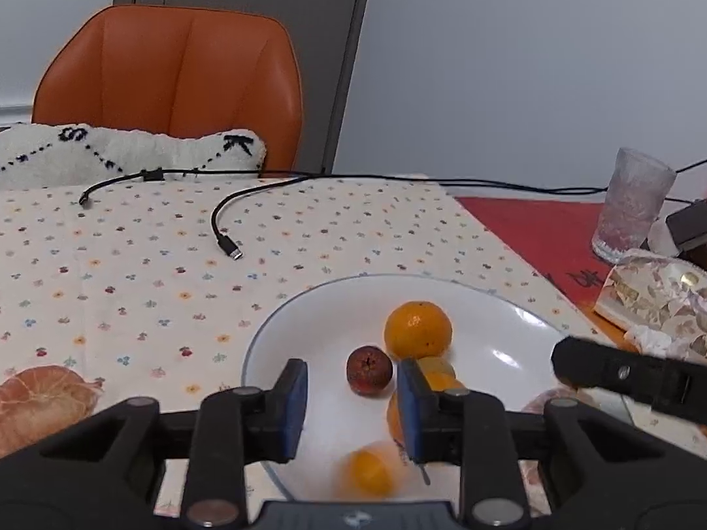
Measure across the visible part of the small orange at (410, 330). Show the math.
Real size ~ 3.9 cm
Edge pixels: (384, 330), (451, 330)
Apparent size = 451 - 384 = 67 px
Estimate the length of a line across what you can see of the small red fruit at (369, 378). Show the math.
Real size ~ 2.7 cm
Edge pixels: (369, 346), (369, 396)
Apparent size = 396 - 346 = 50 px
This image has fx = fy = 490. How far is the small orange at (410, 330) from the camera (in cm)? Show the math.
Depth = focal length * real size / apparent size = 490 * 3.9 / 67 = 28.5 cm
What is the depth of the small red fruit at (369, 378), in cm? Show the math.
Depth = focal length * real size / apparent size = 490 * 2.7 / 50 = 26.5 cm
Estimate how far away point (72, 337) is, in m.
0.253
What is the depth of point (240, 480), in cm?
7.0
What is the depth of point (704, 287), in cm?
34.3
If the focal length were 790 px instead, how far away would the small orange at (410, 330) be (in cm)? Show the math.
Depth = focal length * real size / apparent size = 790 * 3.9 / 67 = 46.0 cm
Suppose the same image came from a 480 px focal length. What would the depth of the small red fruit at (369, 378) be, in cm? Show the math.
Depth = focal length * real size / apparent size = 480 * 2.7 / 50 = 25.9 cm
